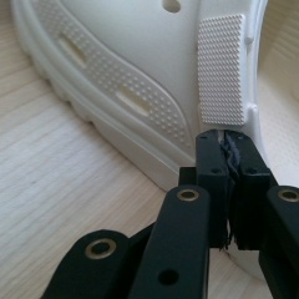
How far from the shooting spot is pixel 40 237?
0.437 feet

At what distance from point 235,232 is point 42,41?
119mm

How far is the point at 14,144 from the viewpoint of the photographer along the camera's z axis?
145 mm

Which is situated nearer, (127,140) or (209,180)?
(209,180)

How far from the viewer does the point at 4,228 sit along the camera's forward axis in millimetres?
131

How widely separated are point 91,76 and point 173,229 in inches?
3.60

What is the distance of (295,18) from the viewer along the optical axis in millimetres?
149

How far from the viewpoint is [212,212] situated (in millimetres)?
79

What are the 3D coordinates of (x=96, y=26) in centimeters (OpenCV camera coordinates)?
(-2.5, -6.0, 13.7)

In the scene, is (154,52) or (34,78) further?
(34,78)

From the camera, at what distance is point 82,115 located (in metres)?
0.155

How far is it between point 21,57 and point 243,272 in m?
0.174

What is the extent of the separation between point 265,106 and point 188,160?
0.092 meters

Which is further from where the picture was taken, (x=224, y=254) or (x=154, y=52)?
(x=224, y=254)

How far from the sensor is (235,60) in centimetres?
8.9

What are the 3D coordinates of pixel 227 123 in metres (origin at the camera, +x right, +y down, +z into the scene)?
(0.029, -0.010, 0.099)

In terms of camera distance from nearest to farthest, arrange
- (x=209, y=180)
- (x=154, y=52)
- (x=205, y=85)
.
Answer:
(x=209, y=180), (x=205, y=85), (x=154, y=52)

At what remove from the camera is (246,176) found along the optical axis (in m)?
0.075

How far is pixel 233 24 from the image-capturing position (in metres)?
0.085

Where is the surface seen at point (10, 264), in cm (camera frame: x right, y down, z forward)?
(-5.9, 5.0, 12.7)

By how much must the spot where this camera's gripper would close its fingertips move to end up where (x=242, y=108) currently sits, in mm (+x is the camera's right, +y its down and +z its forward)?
(5, -17, -14)

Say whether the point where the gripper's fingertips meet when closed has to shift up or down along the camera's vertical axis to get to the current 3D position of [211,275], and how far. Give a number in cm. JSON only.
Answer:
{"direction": "down", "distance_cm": 6.8}

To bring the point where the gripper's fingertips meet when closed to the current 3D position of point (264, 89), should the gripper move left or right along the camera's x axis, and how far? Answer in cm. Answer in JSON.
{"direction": "right", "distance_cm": 5.5}

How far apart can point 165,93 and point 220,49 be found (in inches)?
1.69

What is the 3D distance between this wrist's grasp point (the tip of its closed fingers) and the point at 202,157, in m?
0.026

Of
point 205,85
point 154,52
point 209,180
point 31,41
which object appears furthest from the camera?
point 31,41

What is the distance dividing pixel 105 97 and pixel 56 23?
0.042m
